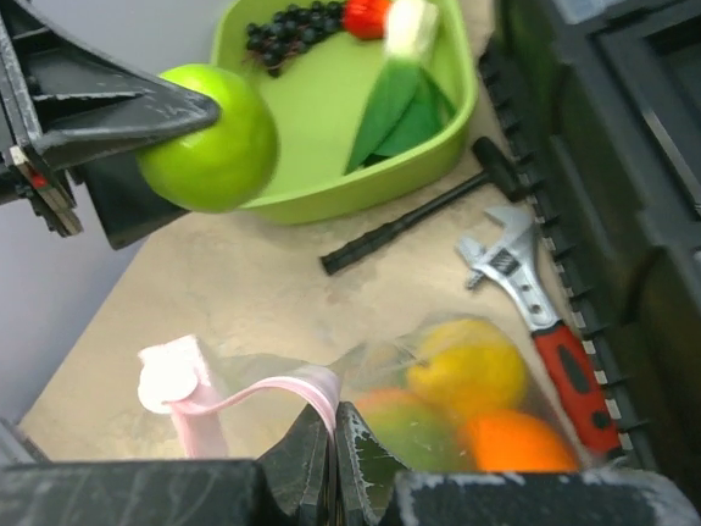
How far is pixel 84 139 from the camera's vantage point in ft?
0.746

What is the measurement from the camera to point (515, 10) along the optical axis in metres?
0.354

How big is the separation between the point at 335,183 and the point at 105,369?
0.342 meters

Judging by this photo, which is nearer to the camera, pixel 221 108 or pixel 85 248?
pixel 221 108

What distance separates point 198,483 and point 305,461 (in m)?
0.063

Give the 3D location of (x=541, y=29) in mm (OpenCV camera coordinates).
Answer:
(112, -137, 315)

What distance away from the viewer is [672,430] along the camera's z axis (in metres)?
0.255

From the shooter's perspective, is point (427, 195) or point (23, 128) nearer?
point (23, 128)

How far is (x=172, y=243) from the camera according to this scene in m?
0.634

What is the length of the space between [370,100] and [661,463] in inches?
15.85

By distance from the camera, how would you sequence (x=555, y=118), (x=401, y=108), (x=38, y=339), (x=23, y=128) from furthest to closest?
(x=38, y=339), (x=401, y=108), (x=555, y=118), (x=23, y=128)

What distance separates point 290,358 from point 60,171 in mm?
300

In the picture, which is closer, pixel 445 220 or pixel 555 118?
pixel 555 118

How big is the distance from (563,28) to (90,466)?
0.329 meters

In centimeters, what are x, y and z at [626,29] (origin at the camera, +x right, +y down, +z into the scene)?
(14.4, -12.2, 28.1)

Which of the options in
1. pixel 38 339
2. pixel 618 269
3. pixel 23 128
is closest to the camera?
pixel 23 128

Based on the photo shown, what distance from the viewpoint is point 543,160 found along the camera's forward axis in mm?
360

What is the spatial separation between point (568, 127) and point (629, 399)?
0.509 feet

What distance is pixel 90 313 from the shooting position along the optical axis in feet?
2.158

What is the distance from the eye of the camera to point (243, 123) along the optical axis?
262mm

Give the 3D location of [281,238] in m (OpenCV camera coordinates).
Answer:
(-0.076, -0.026, 0.576)

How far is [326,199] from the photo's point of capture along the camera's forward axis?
1.665ft

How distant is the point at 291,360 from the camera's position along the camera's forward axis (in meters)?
0.498
